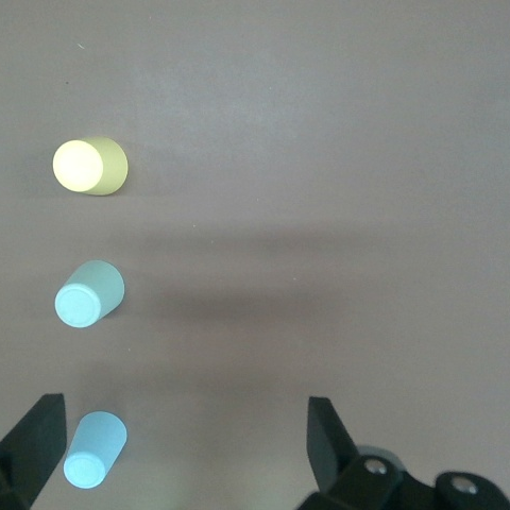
The physical width of the yellow cup comes out to 2.4 inches.
